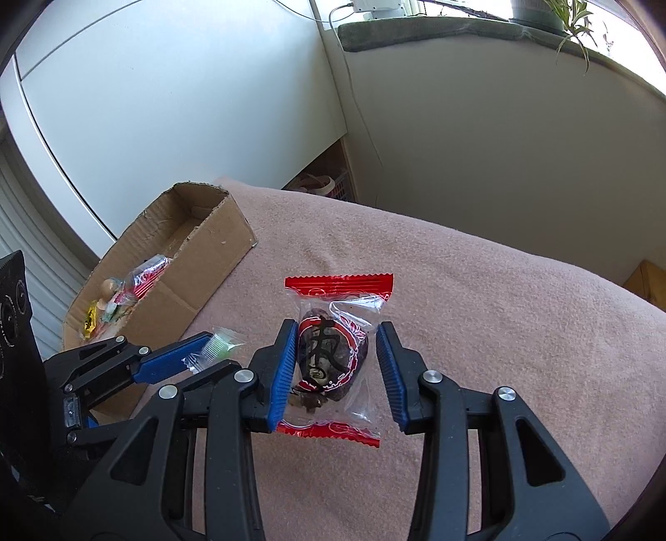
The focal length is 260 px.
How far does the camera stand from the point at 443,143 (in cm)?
51.8

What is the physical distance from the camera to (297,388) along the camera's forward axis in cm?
10.0

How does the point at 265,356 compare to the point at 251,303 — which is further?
the point at 251,303

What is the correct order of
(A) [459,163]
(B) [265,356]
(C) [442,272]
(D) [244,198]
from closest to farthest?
1. (B) [265,356]
2. (C) [442,272]
3. (D) [244,198]
4. (A) [459,163]

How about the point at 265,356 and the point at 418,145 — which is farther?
the point at 418,145

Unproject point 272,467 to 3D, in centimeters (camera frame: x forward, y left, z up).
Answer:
(12.3, 3.9, -13.1)

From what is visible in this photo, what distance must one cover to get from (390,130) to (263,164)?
0.33 metres

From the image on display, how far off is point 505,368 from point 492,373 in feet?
0.03

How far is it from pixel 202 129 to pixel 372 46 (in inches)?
16.29

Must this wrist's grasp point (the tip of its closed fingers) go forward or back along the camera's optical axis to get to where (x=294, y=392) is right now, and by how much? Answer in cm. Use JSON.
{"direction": "back", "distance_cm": 2.9}

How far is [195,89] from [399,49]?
42.1 centimetres

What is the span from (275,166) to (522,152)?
552mm

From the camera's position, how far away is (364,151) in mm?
683

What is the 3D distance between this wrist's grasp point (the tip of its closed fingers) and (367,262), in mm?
91

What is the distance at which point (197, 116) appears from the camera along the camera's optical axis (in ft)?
1.12

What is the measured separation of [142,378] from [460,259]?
0.772 ft

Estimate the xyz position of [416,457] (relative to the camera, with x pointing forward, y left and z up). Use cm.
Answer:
(11.2, -4.8, -11.3)

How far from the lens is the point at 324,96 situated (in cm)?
55.7

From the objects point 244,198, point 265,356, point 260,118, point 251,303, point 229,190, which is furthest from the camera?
point 260,118

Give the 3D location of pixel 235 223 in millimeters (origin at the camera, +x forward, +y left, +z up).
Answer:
(228, 93, 38)

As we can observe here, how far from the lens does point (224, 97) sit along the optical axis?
0.36m

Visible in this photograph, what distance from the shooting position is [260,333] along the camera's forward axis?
0.19 meters

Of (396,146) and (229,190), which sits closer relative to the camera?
(229,190)

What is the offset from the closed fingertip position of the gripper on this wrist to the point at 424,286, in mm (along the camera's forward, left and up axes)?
(52, -66, 19)

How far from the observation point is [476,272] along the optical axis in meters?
0.18

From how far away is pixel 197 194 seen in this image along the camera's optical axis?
27.8 centimetres

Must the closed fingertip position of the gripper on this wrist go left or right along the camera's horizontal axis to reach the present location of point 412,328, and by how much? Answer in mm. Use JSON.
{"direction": "right", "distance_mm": 52}
